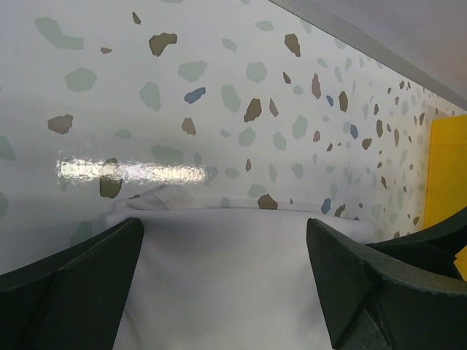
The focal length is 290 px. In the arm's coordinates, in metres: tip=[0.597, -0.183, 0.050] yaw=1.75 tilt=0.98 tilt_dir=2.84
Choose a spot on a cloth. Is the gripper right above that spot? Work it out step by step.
Cloth: pixel (222, 280)
Where the gripper would land: (199, 217)
Error right in the image ~ 0.018 m
Error up in the image ~ -0.041 m
Image right, in the arm's axes = (cos(yaw), sin(yaw)) = (cos(1.75), sin(1.75)) = (-0.178, 0.984)
Image up, in the arm's axes = (-sin(yaw), cos(yaw)) = (-0.984, -0.178)
Move = error right * image right + error up * image up = 0.018 * (-0.178, 0.984) + (-0.041) * (-0.984, -0.178) = (0.037, 0.025) m
Target = tip + move = (0.597, -0.183) + (0.037, 0.025) = (0.634, -0.158) m
Distance to move = sqrt(0.037**2 + 0.025**2) = 0.045 m
Lined up (within 0.02 m)? 0.045 >= 0.02, so no
